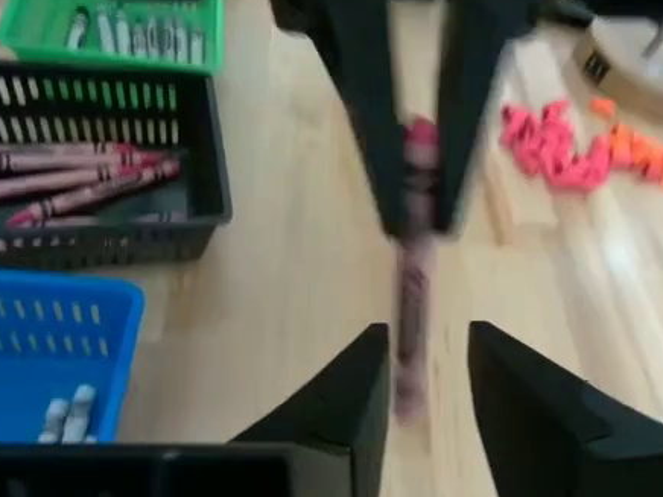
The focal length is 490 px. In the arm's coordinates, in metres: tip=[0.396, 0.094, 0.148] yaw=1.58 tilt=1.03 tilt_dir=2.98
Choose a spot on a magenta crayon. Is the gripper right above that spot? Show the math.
Magenta crayon: at (139, 177)
Going straight down, the gripper lands at: (318, 488)
Error right in the picture ≈ -0.123 m
Error up in the picture ≈ 0.157 m
Picture right, in the arm's axes = (cos(yaw), sin(yaw)) = (cos(1.58), sin(1.58)) = (-0.009, 1.000)
Picture up, in the arm's axes = (-sin(yaw), cos(yaw)) = (-1.000, -0.009)
Move = error right × picture right + error up × picture up = -0.123 × (-0.009, 1.000) + 0.157 × (-1.000, -0.009) = (-0.156, -0.124) m
Target = tip + move = (0.396, 0.094) + (-0.156, -0.124) = (0.240, -0.030) m
Distance to move = √((-0.156)² + (-0.124)²) = 0.199 m
Lined up (within 0.02 m)? 0.199 ≥ 0.02, so no
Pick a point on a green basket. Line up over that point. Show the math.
Green basket: at (37, 26)
Going straight down, the gripper lands at: (318, 488)
Error right in the picture ≈ -0.198 m
Error up in the picture ≈ 0.231 m
Picture right, in the arm's axes = (cos(yaw), sin(yaw)) = (cos(1.58), sin(1.58)) = (-0.009, 1.000)
Picture up, in the arm's axes = (-sin(yaw), cos(yaw)) = (-1.000, -0.009)
Move = error right × picture right + error up × picture up = -0.198 × (-0.009, 1.000) + 0.231 × (-1.000, -0.009) = (-0.229, -0.200) m
Target = tip + move = (0.396, 0.094) + (-0.229, -0.200) = (0.167, -0.106) m
Distance to move = √((-0.229)² + (-0.200)²) = 0.304 m
Lined up before moving (within 0.02 m)? 0.304 ≥ 0.02, so no
